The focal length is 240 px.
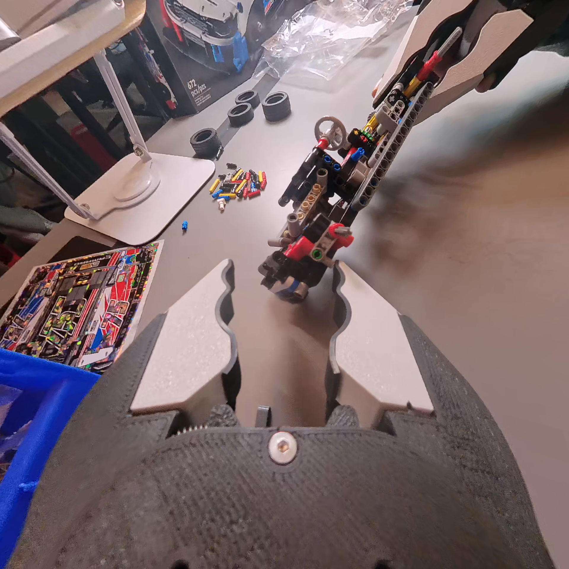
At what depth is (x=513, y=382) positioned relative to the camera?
14.6 centimetres

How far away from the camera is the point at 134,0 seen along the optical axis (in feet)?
0.901

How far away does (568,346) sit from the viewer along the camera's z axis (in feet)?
0.487

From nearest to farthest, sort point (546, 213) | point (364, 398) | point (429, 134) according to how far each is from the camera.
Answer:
point (364, 398) → point (546, 213) → point (429, 134)

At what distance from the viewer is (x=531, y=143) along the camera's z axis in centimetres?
23.5

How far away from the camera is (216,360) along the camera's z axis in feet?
0.240

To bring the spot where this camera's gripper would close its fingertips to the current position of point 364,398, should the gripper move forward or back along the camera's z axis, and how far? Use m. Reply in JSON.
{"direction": "back", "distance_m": 0.088}

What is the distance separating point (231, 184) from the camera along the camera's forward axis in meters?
0.311

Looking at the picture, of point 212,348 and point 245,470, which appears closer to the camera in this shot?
point 245,470

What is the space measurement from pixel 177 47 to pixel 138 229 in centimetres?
32.9

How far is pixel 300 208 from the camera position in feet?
0.514

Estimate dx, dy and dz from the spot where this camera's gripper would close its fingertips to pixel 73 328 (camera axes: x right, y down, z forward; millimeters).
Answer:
(-223, 61, 101)

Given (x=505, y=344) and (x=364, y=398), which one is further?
(x=505, y=344)

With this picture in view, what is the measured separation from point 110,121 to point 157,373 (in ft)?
9.959

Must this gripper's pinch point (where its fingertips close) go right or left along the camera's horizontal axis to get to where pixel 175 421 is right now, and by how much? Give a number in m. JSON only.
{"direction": "left", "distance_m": 0.027}

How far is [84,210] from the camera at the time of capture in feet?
1.069

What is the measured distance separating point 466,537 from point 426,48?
294 mm

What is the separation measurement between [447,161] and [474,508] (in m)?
0.300

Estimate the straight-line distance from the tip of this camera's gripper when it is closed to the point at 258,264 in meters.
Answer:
0.091

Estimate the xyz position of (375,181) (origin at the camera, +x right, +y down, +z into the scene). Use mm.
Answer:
(58, -66, 153)

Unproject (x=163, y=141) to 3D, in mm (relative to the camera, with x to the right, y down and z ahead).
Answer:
(-220, -261, 436)

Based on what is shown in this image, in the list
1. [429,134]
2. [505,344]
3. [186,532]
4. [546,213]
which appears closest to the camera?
[186,532]

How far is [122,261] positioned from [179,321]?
0.261m

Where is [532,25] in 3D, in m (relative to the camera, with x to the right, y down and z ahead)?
(0.182, -0.190, 0.175)

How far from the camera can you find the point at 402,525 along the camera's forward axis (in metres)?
0.040

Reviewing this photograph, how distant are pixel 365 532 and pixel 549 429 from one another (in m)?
0.166

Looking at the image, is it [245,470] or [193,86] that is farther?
[193,86]
